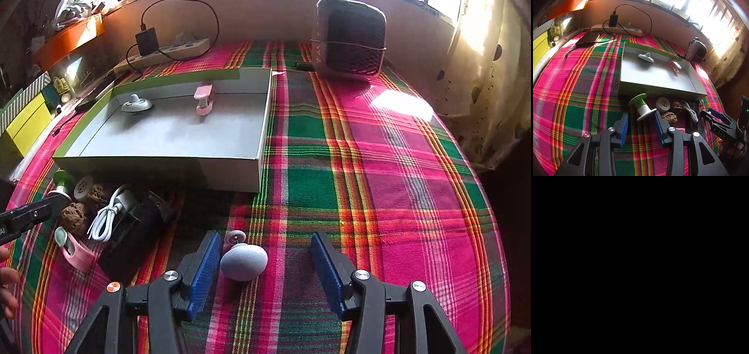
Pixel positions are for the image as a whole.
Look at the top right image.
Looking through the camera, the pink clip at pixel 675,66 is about 23 cm away.
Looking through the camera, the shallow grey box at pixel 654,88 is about 14 cm away.
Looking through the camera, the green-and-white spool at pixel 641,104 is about 12 cm away.
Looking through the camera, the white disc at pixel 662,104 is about 14 cm away.
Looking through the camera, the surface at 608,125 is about 11 cm away.
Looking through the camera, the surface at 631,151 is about 10 cm away.
